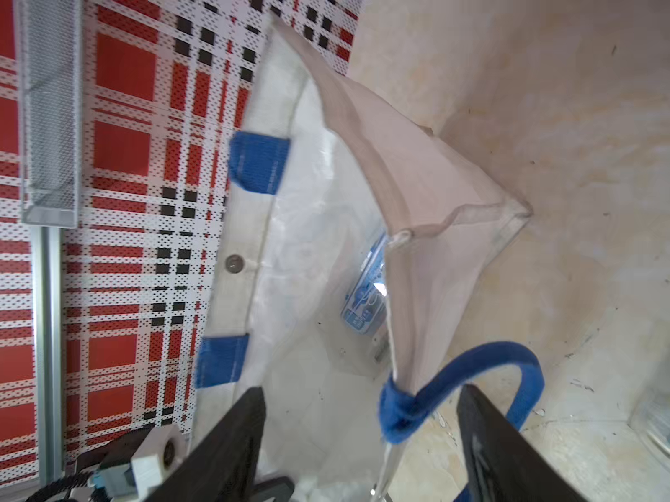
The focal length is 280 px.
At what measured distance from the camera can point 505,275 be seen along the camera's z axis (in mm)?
276

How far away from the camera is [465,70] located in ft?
1.073

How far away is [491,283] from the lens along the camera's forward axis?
0.941 ft

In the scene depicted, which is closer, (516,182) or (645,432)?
(645,432)

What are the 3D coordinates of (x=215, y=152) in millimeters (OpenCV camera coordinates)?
(-228, -177, 553)

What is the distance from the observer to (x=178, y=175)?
536mm

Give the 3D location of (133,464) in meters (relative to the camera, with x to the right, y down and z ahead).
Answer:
(-0.153, 0.151, 0.225)

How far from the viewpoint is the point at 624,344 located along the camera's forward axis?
20.2 cm

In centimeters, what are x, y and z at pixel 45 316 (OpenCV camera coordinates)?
(-47.3, 10.1, 49.2)

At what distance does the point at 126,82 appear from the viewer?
17.95 inches

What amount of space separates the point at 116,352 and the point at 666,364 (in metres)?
0.788

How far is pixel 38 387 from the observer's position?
523mm

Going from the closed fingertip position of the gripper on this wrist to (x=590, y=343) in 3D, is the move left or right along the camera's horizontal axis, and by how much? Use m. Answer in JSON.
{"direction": "right", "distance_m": 0.203}

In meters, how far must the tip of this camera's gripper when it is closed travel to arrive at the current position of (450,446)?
0.302

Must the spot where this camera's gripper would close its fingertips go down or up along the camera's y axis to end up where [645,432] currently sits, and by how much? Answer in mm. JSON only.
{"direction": "down", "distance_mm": 73}

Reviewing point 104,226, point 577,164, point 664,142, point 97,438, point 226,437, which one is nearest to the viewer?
point 226,437

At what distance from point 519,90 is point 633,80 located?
0.289 ft

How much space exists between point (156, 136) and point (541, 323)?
60.6 centimetres

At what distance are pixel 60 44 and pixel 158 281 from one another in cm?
36.4

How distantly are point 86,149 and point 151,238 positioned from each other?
160mm

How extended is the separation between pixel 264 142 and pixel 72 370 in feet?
2.127

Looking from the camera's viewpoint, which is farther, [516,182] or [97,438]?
[97,438]

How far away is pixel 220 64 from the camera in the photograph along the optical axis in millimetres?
510

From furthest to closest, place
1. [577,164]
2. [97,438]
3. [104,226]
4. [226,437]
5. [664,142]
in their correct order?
[97,438], [104,226], [577,164], [664,142], [226,437]

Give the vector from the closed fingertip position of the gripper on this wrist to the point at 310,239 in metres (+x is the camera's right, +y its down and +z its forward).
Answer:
(-0.025, -0.058, 0.127)

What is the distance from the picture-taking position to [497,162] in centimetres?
28.8
